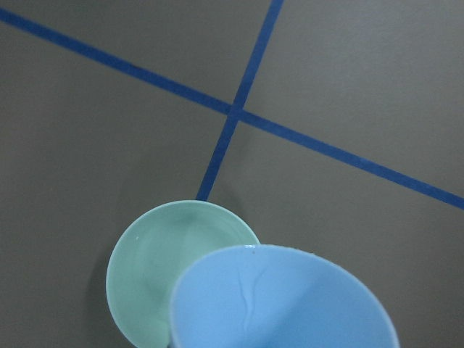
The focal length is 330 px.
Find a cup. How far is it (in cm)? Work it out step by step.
Pixel: (251, 296)
Endpoints: (172, 296), (374, 296)
Size in the image = 374 - 172 = 202 px
True size ≈ 9.3 cm
Distance from the camera = focal length * true size / size in the image = 330 * 9.3 / 202 = 15.2 cm
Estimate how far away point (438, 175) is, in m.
0.309
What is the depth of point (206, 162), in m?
0.292
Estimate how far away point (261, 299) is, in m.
0.166
